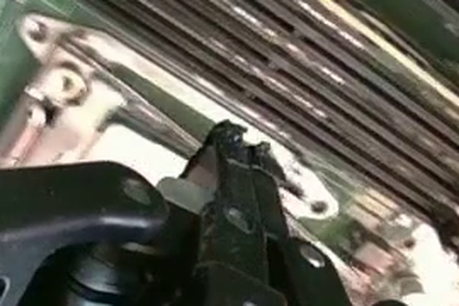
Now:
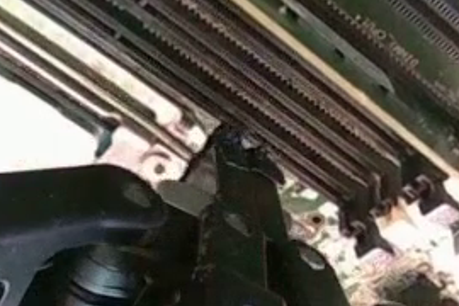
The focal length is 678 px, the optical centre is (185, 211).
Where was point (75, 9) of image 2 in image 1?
[211, 74]
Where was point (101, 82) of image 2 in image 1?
hidden
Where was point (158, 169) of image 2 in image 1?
hidden
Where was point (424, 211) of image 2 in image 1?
out of view
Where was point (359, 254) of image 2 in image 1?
out of view
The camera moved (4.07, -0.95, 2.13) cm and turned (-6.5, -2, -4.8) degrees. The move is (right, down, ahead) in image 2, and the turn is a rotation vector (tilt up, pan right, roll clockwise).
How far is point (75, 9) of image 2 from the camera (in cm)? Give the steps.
Same point in image 1: (211, 74)
Lens distortion: small
Without the rotation = (211, 74) rotated by (6.5, 2, 4.8) degrees = (251, -5)
Shift in x = 251 - 75 = 176 px
Pixels from centre = 251 - 185 = 66 px
Depth = (focal length * move right - pixels from centre * move ahead) / shift = (678 * 4.07 - 66 * 2.13) / 176 = (2759.46 - 140.58) / 176 = 2618.88 / 176 = 14.9 cm
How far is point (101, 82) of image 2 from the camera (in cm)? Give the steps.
Same point in image 1: hidden, so can't triangulate
Estimated depth ~ 16.3 cm
